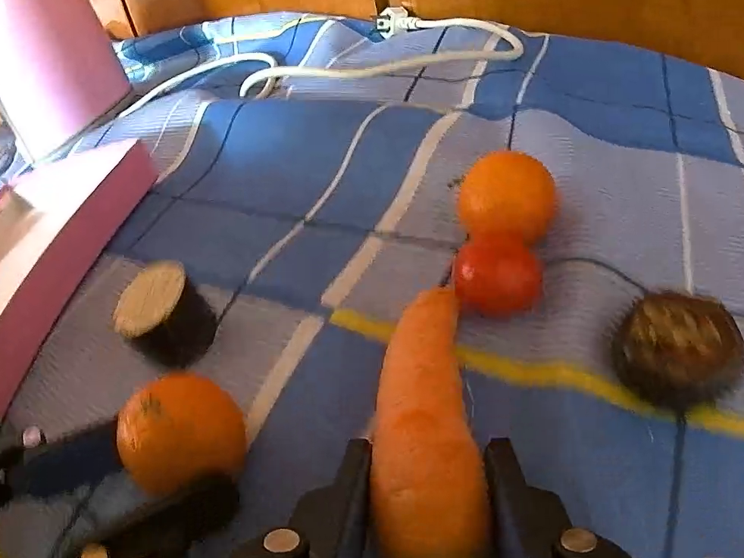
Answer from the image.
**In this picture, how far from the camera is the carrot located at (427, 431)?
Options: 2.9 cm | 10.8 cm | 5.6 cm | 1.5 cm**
10.8 cm

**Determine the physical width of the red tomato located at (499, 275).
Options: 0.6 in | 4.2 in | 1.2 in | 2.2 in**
1.2 in

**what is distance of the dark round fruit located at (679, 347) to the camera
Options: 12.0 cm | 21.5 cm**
12.0 cm

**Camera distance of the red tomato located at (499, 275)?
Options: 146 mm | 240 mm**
146 mm

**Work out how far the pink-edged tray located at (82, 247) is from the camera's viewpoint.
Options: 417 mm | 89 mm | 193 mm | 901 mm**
193 mm

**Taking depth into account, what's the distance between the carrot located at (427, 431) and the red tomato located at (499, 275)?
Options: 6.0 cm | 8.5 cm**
6.0 cm

